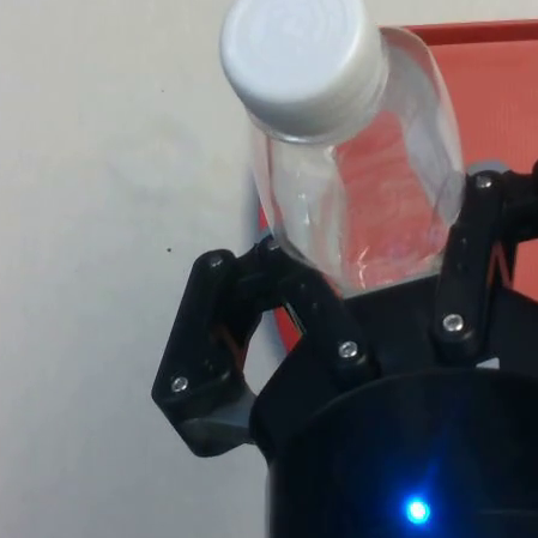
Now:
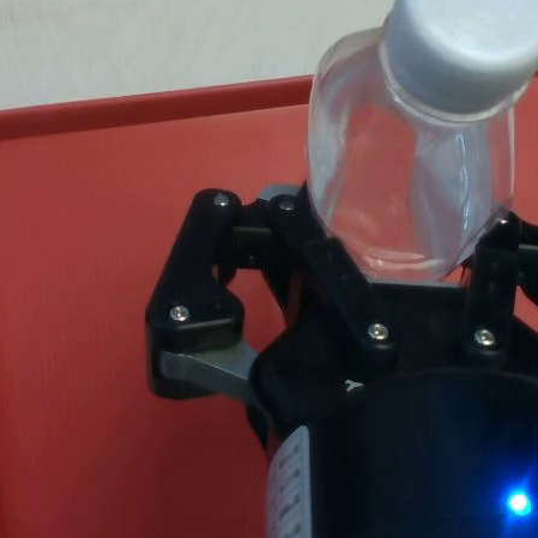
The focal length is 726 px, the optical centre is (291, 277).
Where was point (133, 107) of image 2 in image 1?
[429, 34]
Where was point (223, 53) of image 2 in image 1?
out of view
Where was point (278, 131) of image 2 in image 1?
[533, 60]
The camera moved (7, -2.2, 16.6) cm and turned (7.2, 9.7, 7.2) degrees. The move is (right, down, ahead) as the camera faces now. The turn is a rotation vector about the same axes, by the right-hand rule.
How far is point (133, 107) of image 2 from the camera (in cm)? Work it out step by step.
Match in image 1: (429, 34)
Lens distortion: small
With the camera's turn undone = (429, 34) rotated by (-7.2, -9.7, -7.2) degrees = (278, 127)
Disparity in x = 278 - 133 = 145 px
Pixels from centre = 278 - 291 = -13 px
Depth = (focal length * move right - pixels from centre * move ahead) / disparity = (726 * 7 - (-13) * 16.6) / 145 = (5082 - (-215.8)) / 145 = 5297.8 / 145 = 36.5 cm
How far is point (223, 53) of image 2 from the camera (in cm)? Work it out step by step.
Match in image 1: out of view, so can't triangulate
Depth: about 39.0 cm
